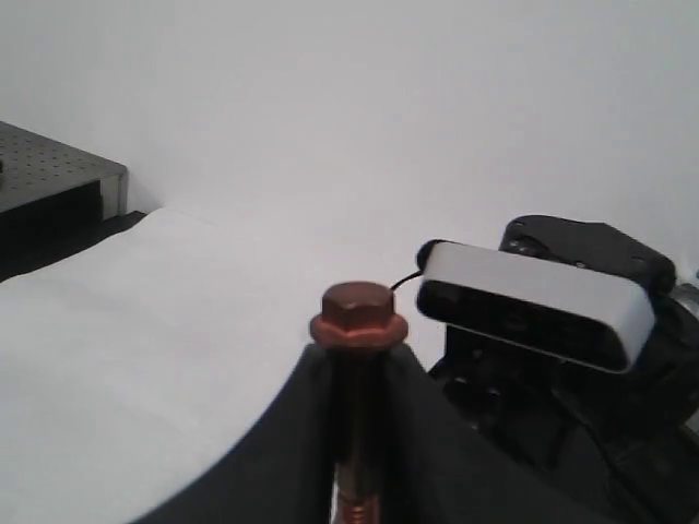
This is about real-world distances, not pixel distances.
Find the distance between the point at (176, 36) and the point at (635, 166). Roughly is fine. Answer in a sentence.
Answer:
The estimated distance from the point at (635, 166) to the point at (176, 36) is 63 centimetres.
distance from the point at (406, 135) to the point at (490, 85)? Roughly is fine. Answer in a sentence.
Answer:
A string stretched from the point at (406, 135) to the point at (490, 85) would measure 12 centimetres.
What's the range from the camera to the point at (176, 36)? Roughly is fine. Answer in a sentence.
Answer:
The camera depth at the point at (176, 36) is 77 centimetres.
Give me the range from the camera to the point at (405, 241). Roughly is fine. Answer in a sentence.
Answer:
The distance between the camera and the point at (405, 241) comes out to 77 centimetres.
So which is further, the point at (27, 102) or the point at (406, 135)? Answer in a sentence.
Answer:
Of the point at (27, 102) and the point at (406, 135), the camera is farther from the point at (27, 102).
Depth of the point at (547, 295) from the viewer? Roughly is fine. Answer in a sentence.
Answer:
From the lens, the point at (547, 295) is about 18 centimetres away.
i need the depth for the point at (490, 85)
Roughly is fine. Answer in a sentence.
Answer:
The distance between the camera and the point at (490, 85) comes out to 65 centimetres.
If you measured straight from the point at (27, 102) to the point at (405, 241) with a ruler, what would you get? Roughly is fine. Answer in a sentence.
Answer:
The point at (405, 241) lies at a distance from the point at (27, 102) of about 67 centimetres.
